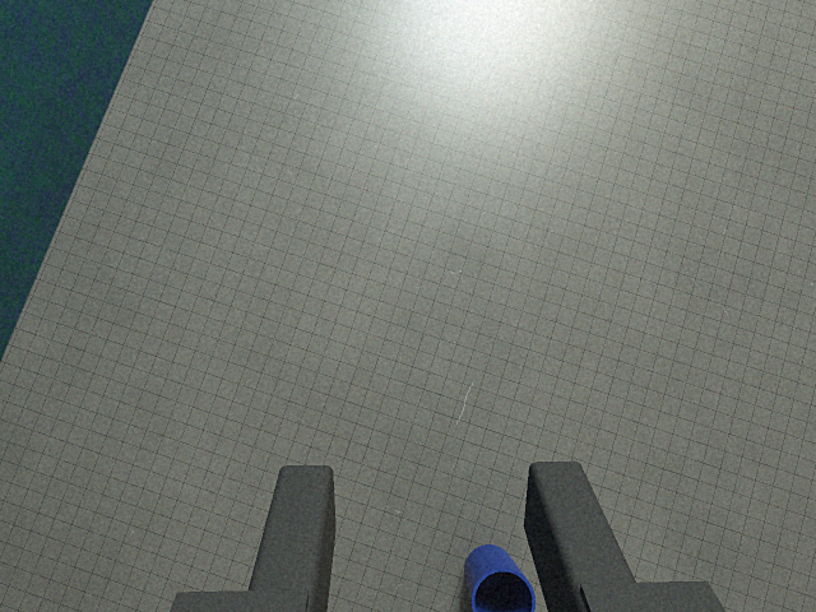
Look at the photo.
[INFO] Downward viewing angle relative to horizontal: 82 degrees
